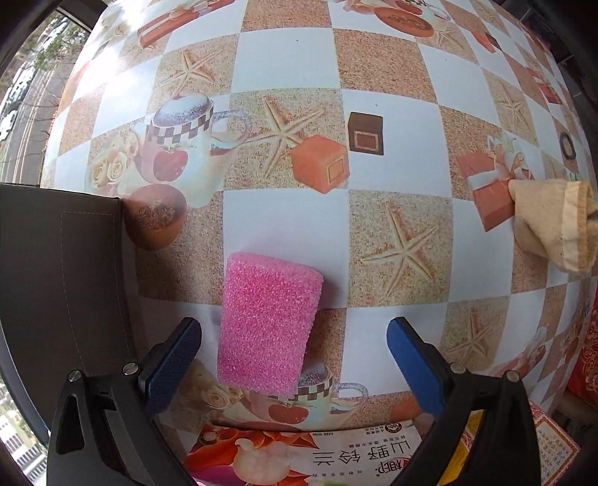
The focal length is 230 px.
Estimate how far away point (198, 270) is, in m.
0.12
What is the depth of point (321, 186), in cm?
11.3
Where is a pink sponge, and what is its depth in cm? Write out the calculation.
Position in the image: (271, 296)
Edge pixels: (222, 315), (308, 335)
Size in the image = √((308 - 222)² + (335 - 315)²) = 88 px
Real size ≈ 4.1 cm
Distance from the camera = focal length · real size / size in the image = 230 · 4.1 / 88 = 10.7 cm
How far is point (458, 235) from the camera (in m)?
0.11
